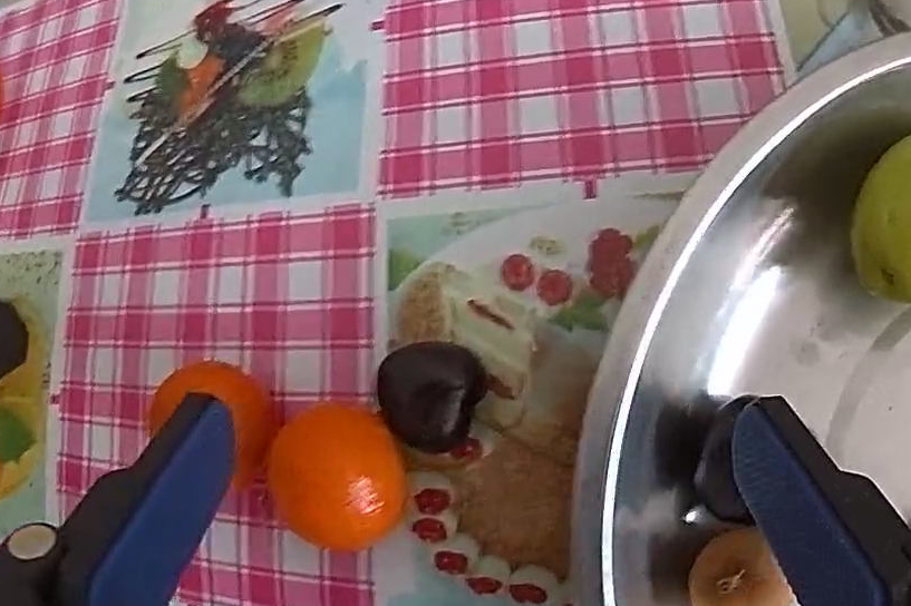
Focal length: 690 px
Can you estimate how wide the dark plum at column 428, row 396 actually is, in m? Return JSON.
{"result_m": 0.026}
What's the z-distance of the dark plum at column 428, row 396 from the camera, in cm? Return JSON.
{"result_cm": 15.7}
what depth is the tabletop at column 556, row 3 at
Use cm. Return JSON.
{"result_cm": 20.7}
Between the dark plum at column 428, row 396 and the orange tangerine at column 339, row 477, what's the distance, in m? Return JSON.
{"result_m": 0.029}
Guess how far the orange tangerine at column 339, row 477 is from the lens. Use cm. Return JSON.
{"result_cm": 14.3}
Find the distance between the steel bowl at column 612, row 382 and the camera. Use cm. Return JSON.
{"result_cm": 13.7}
